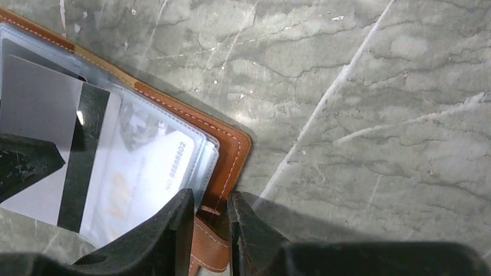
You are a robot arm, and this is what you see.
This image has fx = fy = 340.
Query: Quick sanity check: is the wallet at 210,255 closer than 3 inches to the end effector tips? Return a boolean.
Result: true
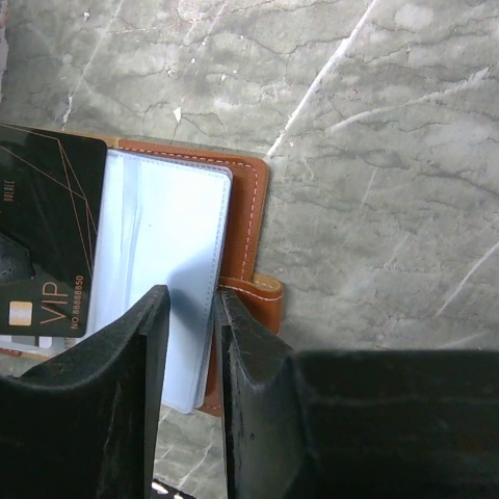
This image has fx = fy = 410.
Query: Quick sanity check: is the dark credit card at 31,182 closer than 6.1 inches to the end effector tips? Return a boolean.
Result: true
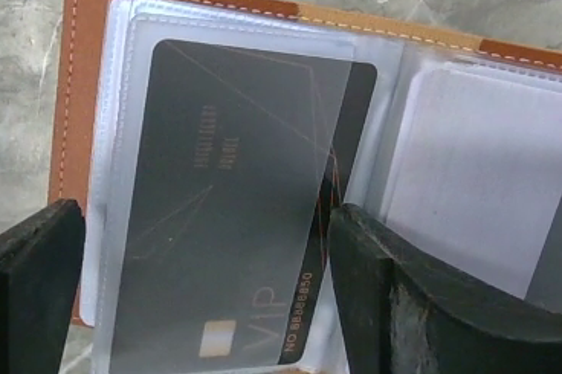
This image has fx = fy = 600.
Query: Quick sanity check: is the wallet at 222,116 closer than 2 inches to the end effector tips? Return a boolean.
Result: true
